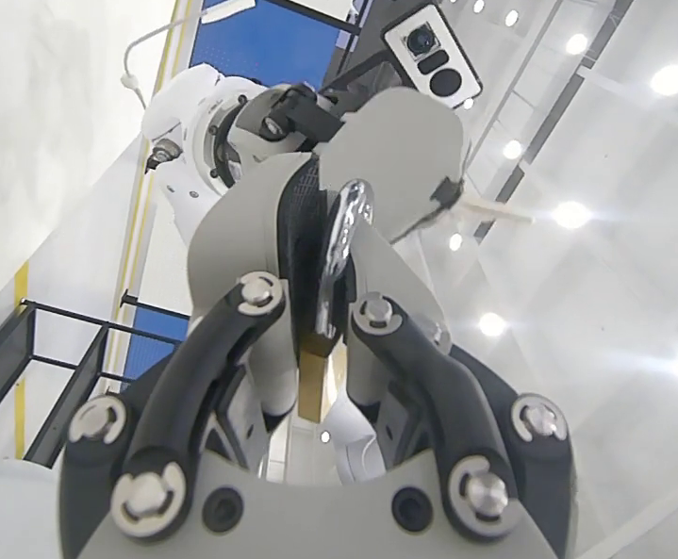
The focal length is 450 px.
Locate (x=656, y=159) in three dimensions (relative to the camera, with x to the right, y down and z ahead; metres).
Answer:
(2.886, -1.059, 3.931)

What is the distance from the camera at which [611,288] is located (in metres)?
4.283

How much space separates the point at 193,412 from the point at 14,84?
0.966 feet

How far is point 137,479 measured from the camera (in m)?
0.066

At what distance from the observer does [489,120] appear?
558.4cm

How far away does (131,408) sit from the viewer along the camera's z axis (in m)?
0.082

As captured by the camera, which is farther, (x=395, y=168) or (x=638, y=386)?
(x=638, y=386)

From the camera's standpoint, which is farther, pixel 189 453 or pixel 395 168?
pixel 395 168

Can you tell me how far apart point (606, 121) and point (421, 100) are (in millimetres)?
5113

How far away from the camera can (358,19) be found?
2.757 m

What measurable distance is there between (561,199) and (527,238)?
0.556 meters

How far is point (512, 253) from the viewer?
5.184 m

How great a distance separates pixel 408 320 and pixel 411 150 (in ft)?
0.255

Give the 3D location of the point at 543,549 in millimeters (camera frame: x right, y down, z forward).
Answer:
(26, 35, 64)

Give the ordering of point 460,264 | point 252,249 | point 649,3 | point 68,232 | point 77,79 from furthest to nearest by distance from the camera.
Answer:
1. point 460,264
2. point 649,3
3. point 68,232
4. point 77,79
5. point 252,249

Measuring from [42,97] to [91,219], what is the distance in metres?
2.907

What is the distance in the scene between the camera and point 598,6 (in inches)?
169.57

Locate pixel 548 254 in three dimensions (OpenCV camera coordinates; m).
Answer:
(2.214, -0.256, 4.809)

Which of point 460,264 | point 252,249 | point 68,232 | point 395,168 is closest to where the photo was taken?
point 252,249

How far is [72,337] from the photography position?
305.8 cm

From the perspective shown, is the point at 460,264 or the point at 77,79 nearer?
the point at 77,79

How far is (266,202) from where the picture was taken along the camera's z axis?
10.5 cm

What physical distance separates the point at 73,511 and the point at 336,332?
0.224 ft
